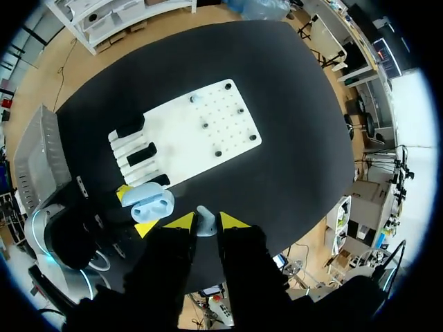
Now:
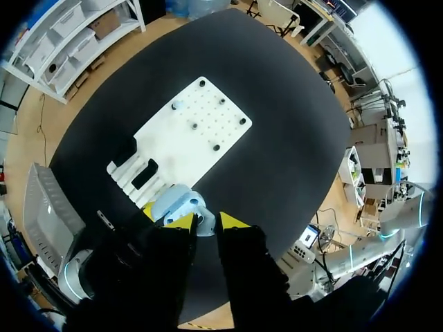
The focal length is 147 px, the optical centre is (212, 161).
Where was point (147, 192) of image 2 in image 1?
[139, 171]
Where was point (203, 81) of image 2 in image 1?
[229, 85]
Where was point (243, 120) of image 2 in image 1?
[254, 136]
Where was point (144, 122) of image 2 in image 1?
[158, 104]
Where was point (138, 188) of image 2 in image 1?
[131, 164]
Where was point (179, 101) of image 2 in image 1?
[199, 96]
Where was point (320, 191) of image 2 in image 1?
[301, 229]
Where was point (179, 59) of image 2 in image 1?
[215, 54]
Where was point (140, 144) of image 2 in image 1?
[147, 124]
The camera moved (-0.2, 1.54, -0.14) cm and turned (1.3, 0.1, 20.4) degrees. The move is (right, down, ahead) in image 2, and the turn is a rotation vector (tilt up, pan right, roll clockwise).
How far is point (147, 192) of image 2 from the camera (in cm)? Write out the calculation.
Match in image 1: (139, 171)
Lens distortion: too large to triangulate
Depth by eye ≈ 26.7 cm
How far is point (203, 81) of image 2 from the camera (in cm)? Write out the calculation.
Match in image 1: (229, 85)
Lens distortion: too large to triangulate
Depth by eye ≈ 28.4 cm
